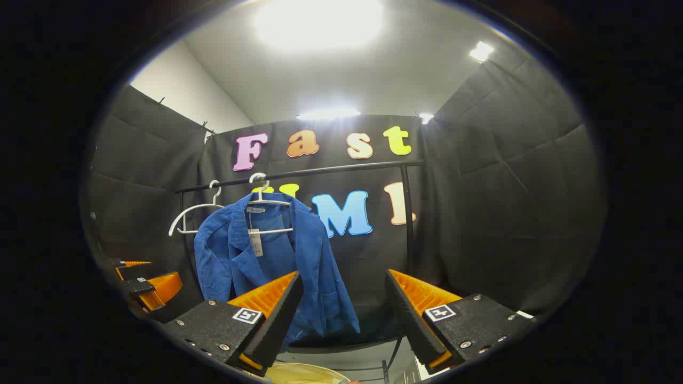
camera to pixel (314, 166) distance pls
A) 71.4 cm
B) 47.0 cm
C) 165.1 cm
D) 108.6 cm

D) 108.6 cm

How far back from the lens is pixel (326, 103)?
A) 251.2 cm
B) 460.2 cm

A) 251.2 cm

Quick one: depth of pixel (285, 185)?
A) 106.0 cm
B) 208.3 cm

A) 106.0 cm

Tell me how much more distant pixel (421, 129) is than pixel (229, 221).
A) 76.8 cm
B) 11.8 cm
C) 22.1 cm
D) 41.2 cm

A) 76.8 cm

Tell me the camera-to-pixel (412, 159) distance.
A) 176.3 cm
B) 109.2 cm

B) 109.2 cm

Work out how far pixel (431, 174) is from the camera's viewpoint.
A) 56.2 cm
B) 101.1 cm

B) 101.1 cm

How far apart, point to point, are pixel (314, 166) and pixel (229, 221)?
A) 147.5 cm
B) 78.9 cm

B) 78.9 cm

